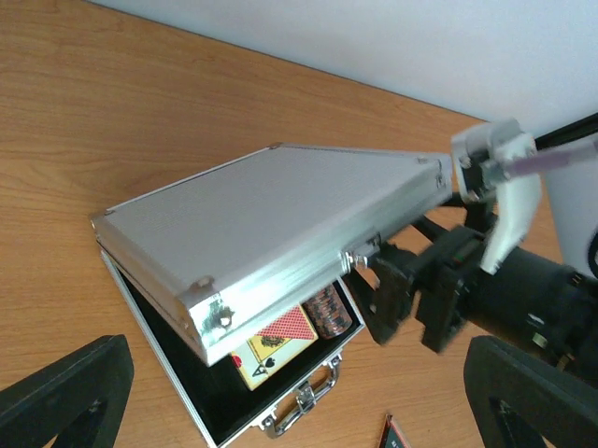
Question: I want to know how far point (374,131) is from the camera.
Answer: 55.7 centimetres from the camera.

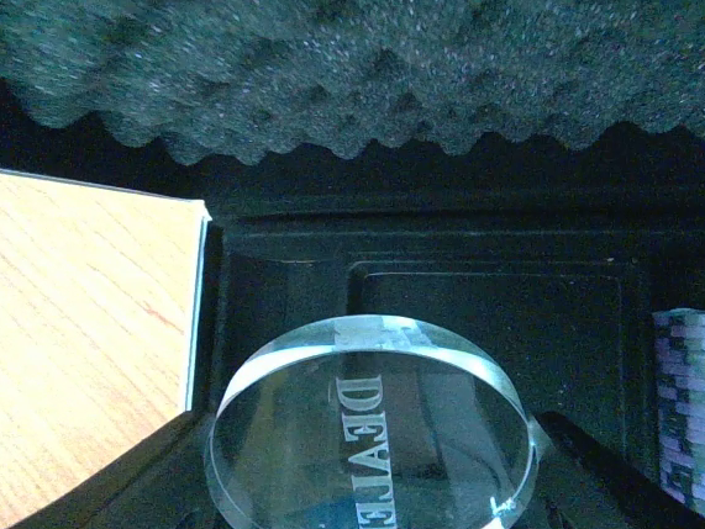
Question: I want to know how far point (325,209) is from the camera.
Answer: 16.0 centimetres from the camera.

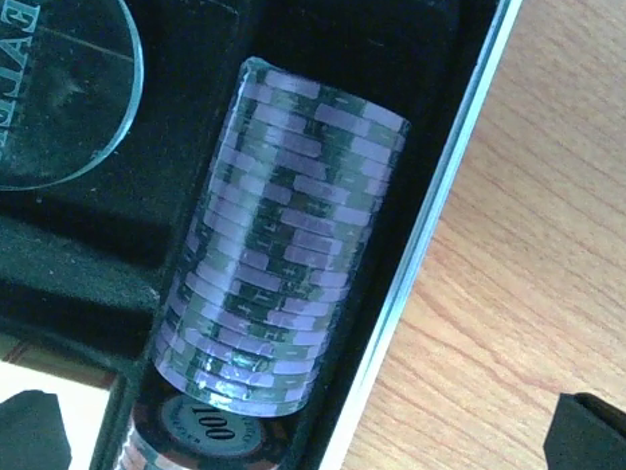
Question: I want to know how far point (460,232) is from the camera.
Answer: 15.5 centimetres from the camera.

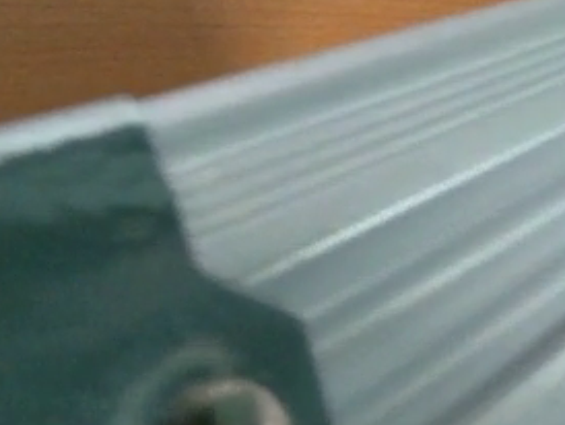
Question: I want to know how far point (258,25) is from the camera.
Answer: 34.1 centimetres from the camera.

